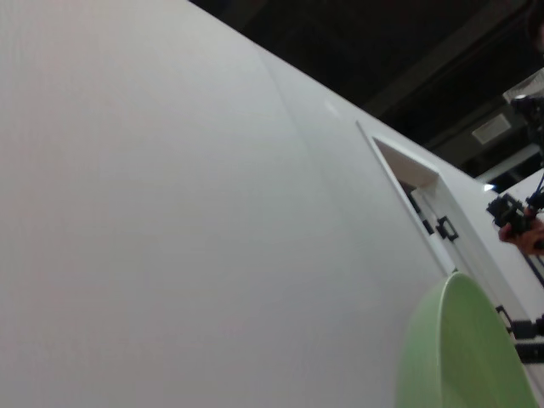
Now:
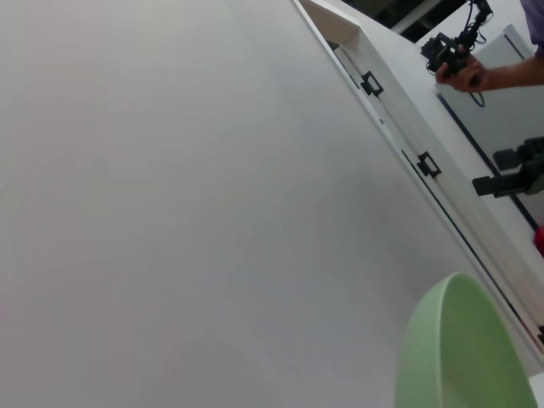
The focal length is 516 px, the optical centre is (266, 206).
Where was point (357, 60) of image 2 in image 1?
[434, 205]
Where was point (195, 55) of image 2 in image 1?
[265, 186]
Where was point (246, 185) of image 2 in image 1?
[290, 314]
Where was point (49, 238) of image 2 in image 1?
[90, 338]
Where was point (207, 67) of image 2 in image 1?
[274, 198]
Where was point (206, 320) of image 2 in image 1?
out of view
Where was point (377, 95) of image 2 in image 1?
[452, 240]
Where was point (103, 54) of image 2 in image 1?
[180, 179]
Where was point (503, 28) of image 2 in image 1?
out of view
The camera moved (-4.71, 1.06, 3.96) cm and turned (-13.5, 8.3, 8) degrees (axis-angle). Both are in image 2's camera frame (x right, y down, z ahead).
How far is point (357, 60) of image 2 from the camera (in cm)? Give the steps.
Same point in image 1: (434, 205)
Lens distortion: small
Corrected for the turn = (434, 205) rotated by (13.5, -8.3, -8) degrees = (348, 65)
Parallax in x = 348 - 357 = -9 px, too small to triangulate
Depth ~ 280.6 cm
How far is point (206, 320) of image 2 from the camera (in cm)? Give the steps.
Same point in image 1: out of view, so can't triangulate
Depth ~ 61.5 cm
